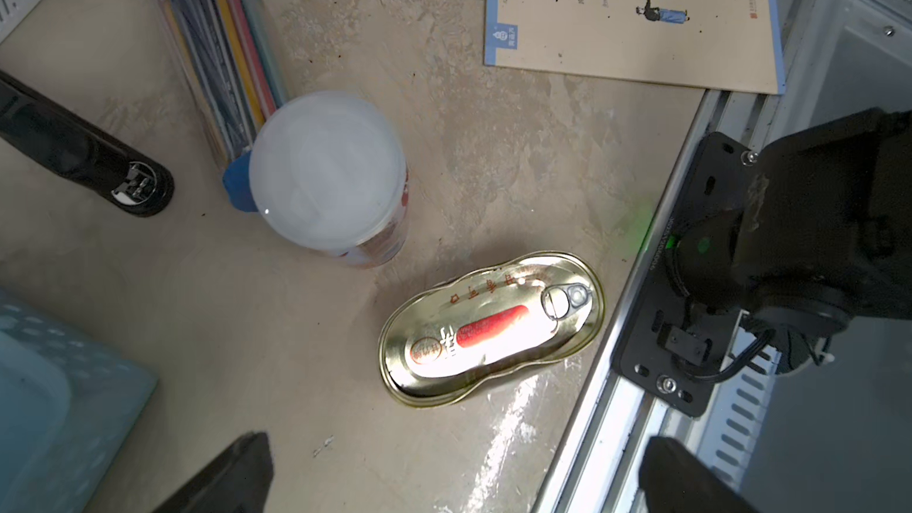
How long is the gold oval tin located at 519,314 in reality? 144 millimeters
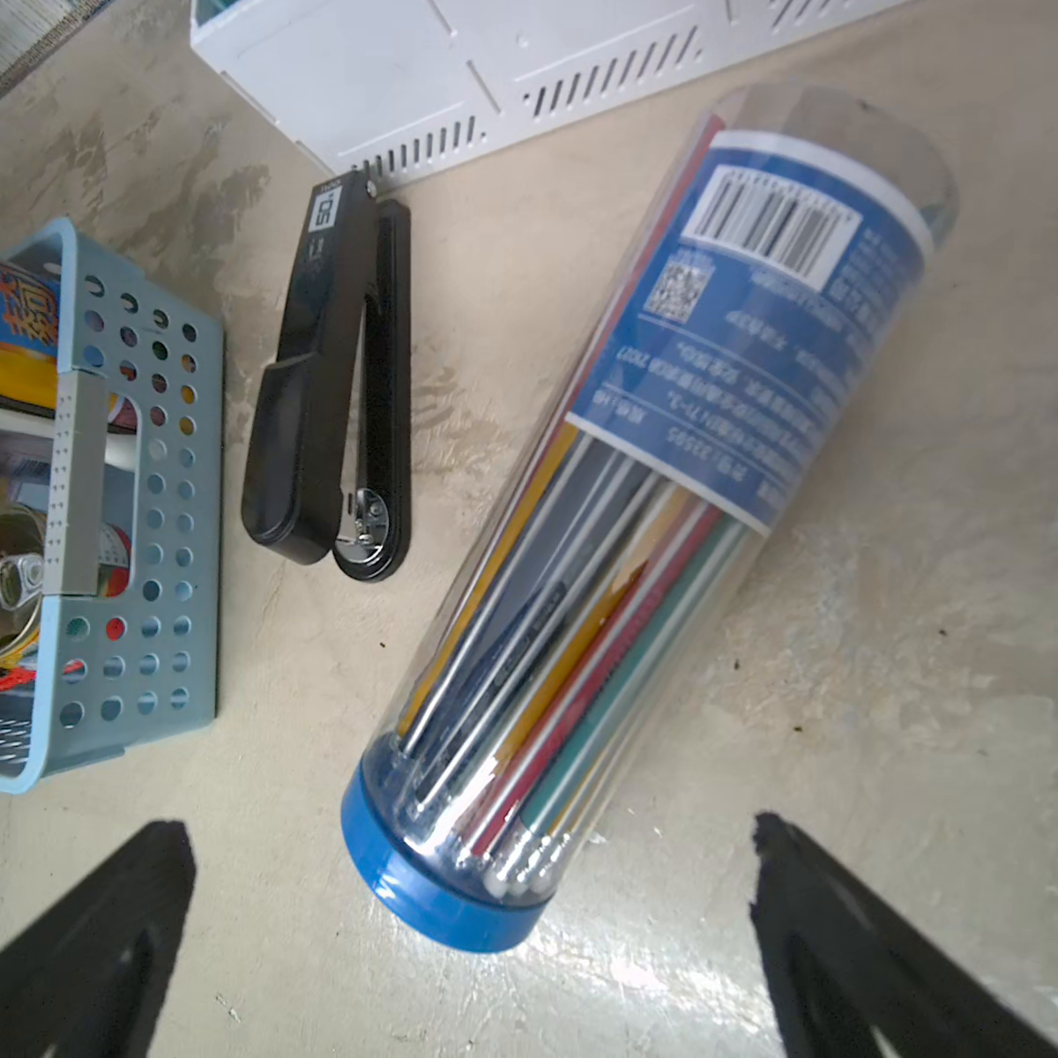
How long is the black stapler located at 328,494 in reality? 142 millimeters
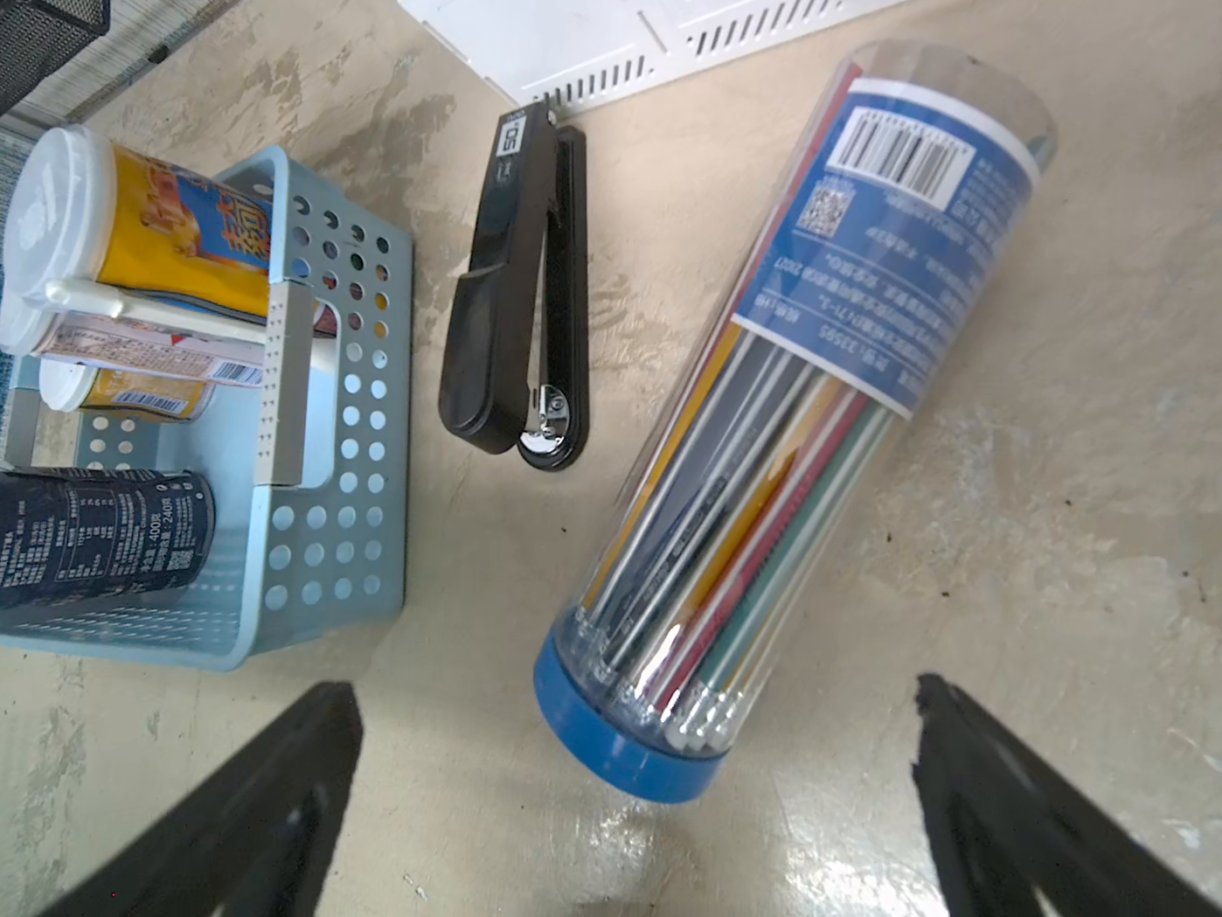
How long is the pencil tube located at 925,149 in reality? 204 millimeters
